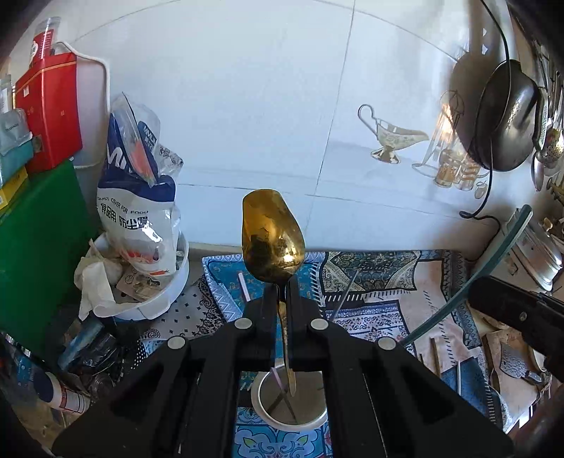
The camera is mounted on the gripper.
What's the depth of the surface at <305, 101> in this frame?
Approx. 9.7 in.
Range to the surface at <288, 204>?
Approx. 13.8 in.
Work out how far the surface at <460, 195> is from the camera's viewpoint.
Approx. 13.2 in.
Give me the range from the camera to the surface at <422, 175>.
Approx. 12.3 in.
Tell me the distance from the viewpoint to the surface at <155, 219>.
Approx. 8.9 in.
